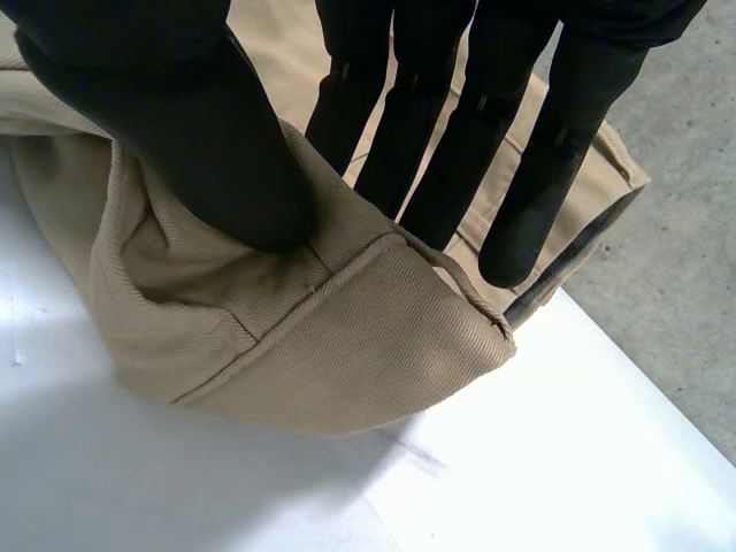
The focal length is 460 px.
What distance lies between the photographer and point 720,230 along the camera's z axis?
20.81 inches

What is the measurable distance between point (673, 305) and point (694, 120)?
224 millimetres

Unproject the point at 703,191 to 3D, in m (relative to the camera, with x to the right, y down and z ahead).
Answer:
(0.404, -0.096, 0.534)

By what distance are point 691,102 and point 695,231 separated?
153 millimetres

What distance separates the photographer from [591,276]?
60.7 centimetres

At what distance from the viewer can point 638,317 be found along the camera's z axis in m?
0.581

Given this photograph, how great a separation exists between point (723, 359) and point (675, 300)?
0.084 meters

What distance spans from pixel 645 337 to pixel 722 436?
5.50 inches

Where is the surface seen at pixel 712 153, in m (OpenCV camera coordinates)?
(0.409, -0.139, 0.526)

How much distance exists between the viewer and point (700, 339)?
54.8 cm

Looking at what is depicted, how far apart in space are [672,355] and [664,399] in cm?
5.7

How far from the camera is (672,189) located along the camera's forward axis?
1.804 ft

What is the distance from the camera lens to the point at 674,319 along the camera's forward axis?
560 mm

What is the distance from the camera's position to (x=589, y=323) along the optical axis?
584 mm

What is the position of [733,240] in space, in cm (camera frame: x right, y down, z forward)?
(43.0, -3.7, 52.3)

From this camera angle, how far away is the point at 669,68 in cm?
54.1

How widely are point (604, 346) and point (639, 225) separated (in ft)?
0.527

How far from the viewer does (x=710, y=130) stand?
52.6cm
